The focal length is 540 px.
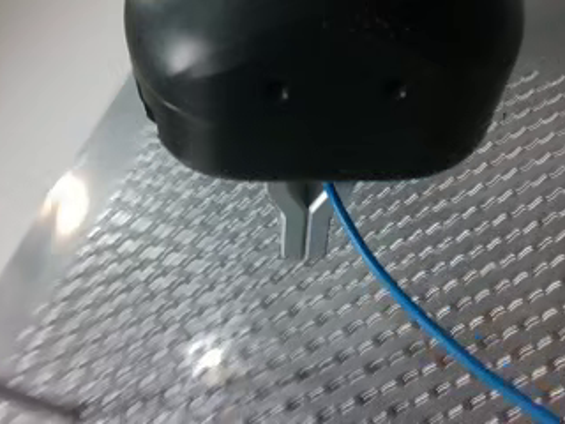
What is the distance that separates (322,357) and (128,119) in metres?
0.275

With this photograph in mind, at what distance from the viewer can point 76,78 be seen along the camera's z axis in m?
0.522

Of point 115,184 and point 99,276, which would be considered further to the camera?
point 115,184

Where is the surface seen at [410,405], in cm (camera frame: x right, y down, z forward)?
(7.7, 11.6, 32.3)

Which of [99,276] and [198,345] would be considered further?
[99,276]

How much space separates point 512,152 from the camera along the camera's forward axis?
1.317 ft

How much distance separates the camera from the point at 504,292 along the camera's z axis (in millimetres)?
350

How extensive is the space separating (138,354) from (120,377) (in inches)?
0.73

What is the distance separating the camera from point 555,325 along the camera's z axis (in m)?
0.335

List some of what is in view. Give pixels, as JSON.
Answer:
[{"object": "blue cable", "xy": [417, 315]}]

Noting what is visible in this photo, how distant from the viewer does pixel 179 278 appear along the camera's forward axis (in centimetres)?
39.0

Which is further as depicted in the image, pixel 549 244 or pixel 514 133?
pixel 514 133

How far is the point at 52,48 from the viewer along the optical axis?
21.81 inches

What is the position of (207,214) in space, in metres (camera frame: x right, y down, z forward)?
(-0.058, 0.002, 0.414)

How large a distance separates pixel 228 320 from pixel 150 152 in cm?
17.0

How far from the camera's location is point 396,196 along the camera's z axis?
1.304 ft

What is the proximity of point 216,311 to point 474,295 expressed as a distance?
0.172m

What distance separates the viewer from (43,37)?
1.858ft
